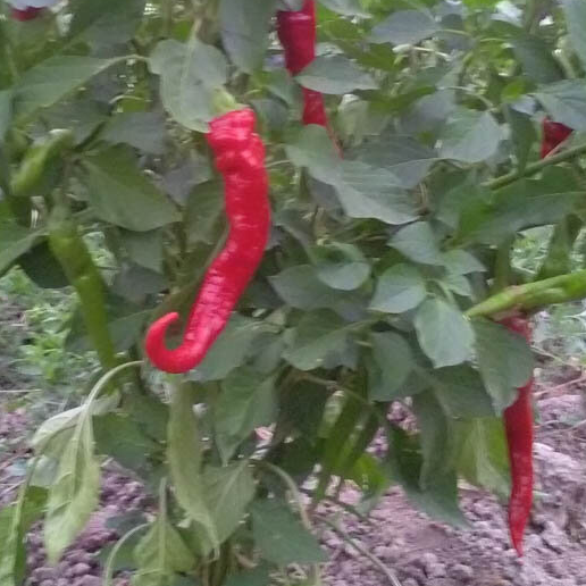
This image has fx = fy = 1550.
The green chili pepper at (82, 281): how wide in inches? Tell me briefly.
The green chili pepper at (82, 281): about 0.7 inches.
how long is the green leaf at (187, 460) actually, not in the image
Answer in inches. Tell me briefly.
Best guess, 4.3 inches.
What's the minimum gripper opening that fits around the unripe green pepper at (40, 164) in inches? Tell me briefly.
Approximately 0.9 inches.
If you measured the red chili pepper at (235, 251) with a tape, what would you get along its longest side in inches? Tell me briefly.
6.1 inches end to end.
